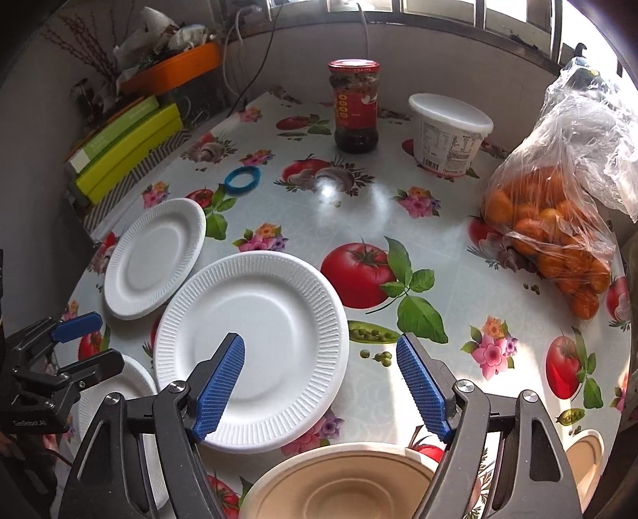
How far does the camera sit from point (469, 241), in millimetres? 223 millimetres.
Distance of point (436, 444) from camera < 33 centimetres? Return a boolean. True
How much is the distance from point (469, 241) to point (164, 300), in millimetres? 319 millimetres.
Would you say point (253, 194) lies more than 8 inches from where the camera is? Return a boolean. True
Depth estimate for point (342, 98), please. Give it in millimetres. 256 millimetres.
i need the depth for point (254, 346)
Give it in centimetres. 19.3 centimetres.
